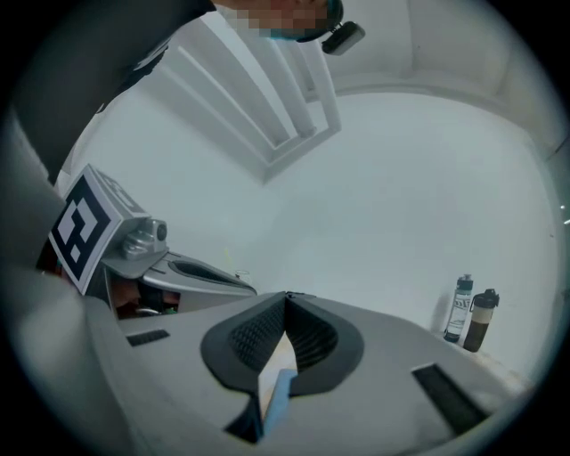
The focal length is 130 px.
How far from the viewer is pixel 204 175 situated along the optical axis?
0.57 metres

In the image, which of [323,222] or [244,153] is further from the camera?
[244,153]

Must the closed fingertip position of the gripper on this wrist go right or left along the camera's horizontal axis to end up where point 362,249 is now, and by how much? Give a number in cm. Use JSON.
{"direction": "right", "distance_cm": 34.5}

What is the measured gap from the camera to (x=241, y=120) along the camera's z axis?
2.356ft

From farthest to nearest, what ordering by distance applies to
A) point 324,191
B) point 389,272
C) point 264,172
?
point 264,172 > point 324,191 > point 389,272

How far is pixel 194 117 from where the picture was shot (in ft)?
1.51

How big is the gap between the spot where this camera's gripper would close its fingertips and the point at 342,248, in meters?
0.56

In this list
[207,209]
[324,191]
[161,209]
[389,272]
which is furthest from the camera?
[324,191]

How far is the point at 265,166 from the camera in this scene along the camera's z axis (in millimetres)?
976

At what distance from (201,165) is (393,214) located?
92.6cm

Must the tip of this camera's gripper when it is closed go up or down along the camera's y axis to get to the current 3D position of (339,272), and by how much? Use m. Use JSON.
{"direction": "down", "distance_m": 0.165}

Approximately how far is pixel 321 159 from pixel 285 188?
0.29 m

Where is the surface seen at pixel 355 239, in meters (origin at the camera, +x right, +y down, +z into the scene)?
(0.318, 0.067, 0.574)

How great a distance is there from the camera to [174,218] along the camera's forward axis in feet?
1.51

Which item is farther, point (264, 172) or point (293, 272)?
point (264, 172)

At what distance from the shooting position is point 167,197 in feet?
1.42

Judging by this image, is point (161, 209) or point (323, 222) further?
point (323, 222)

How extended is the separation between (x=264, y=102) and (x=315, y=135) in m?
0.42

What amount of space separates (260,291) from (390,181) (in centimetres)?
91.5

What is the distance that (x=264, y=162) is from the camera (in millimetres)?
958

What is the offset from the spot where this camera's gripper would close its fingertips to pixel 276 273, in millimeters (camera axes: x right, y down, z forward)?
(-47, 214, 595)

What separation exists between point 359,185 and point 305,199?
299mm

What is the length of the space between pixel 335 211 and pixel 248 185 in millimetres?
558

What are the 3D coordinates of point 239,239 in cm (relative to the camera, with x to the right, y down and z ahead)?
(-28.9, 8.8, 79.0)

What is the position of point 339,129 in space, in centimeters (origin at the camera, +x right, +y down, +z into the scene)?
(37.5, -67.1, 79.4)

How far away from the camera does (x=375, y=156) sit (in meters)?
0.63

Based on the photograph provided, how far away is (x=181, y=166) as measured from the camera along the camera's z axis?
46.3cm
